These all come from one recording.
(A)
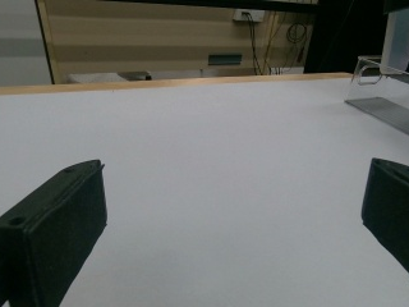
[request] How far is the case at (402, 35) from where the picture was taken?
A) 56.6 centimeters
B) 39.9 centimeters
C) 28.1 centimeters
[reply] B
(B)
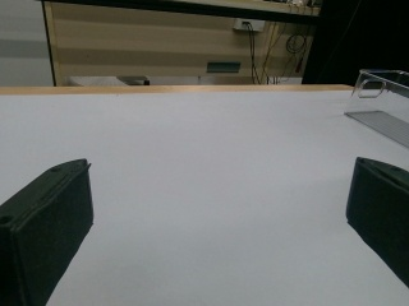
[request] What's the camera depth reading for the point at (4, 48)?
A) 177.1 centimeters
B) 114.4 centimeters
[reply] B
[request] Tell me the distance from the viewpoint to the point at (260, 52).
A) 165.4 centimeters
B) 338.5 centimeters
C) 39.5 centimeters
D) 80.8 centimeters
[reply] A
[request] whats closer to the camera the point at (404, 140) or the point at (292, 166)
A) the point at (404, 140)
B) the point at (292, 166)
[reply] B
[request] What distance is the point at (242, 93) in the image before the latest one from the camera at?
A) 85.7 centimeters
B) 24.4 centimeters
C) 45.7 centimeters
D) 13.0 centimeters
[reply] C
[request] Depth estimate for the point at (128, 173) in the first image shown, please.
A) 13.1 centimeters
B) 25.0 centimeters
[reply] B
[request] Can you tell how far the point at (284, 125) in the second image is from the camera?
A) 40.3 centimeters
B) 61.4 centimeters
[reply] A
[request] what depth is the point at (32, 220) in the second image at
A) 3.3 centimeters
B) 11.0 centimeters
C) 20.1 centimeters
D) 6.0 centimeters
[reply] D
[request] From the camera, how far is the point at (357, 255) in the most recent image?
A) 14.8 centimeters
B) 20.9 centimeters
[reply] B
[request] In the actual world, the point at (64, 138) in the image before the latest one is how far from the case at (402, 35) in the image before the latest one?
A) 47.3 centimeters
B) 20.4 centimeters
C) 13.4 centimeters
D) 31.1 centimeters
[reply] A
